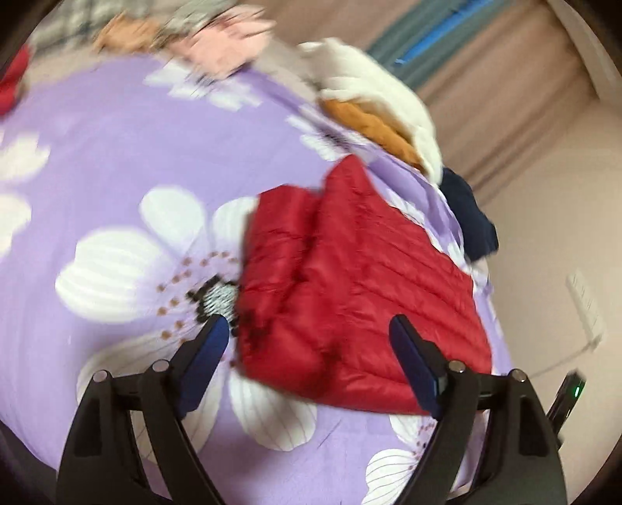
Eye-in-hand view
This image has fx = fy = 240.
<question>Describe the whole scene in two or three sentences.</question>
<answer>A red quilted, puffy garment lies folded on a bed covered with a purple sheet printed with large white flowers. Other bundles of fabric in white, mustard, pink and dark colors sit around the edges of the bed, with curtains and a pale wall behind. Two black gripper fingers reach in from the bottom of the view.</answer>
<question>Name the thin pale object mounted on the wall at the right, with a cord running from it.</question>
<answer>a white power strip or outlet</answer>
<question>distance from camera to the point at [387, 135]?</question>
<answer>About 0.579 metres.</answer>
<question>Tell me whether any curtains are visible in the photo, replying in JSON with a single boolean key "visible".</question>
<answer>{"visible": true}</answer>
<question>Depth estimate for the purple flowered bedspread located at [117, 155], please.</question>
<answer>About 0.177 metres.</answer>
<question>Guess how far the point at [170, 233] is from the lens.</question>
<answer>About 0.178 metres.</answer>
